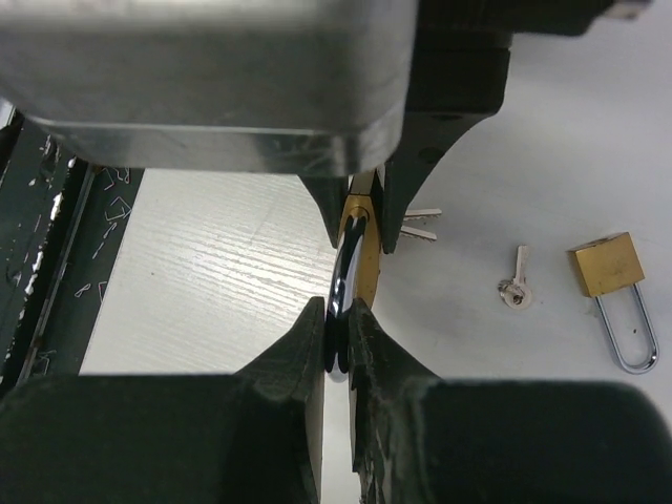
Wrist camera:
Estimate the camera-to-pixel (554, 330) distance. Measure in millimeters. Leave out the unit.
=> 219
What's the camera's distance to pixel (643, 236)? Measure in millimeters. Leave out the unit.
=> 217
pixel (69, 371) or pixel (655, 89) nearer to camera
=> pixel (655, 89)
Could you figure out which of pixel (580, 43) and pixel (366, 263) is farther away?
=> pixel (580, 43)
